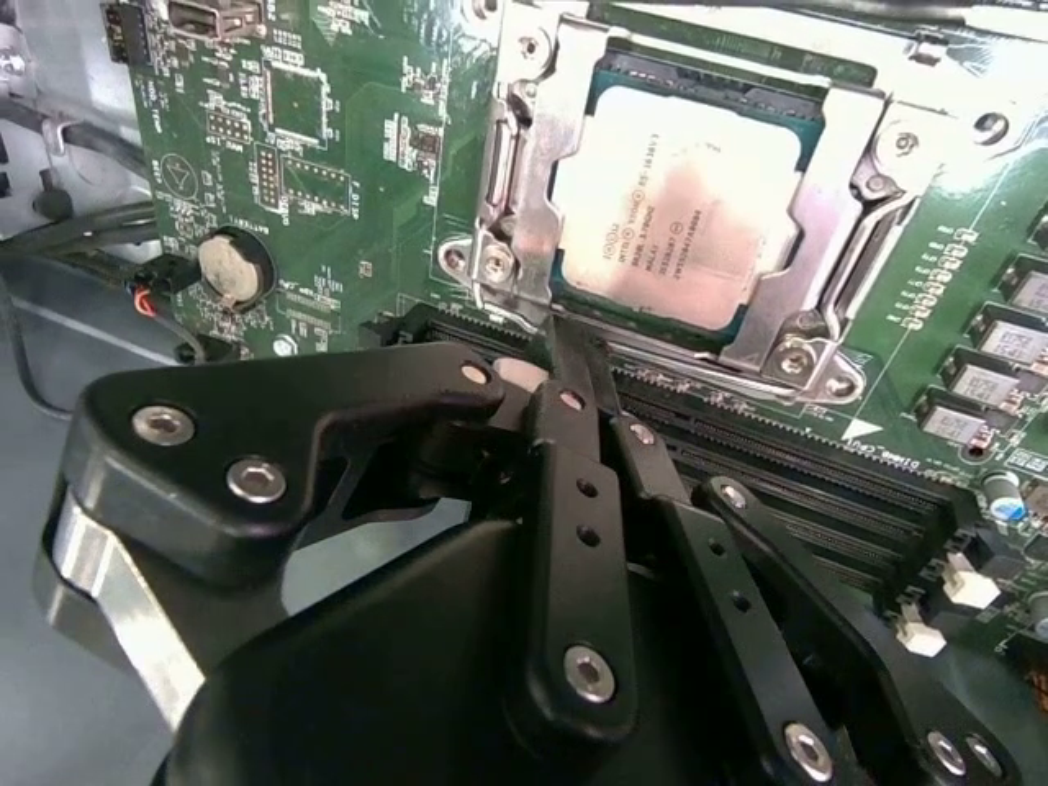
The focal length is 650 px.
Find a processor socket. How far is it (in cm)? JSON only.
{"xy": [675, 189], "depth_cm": 12.8}
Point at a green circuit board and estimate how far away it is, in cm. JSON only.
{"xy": [325, 135], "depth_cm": 15.7}
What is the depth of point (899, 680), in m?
0.088
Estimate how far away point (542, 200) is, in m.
0.139
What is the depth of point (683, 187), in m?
0.127
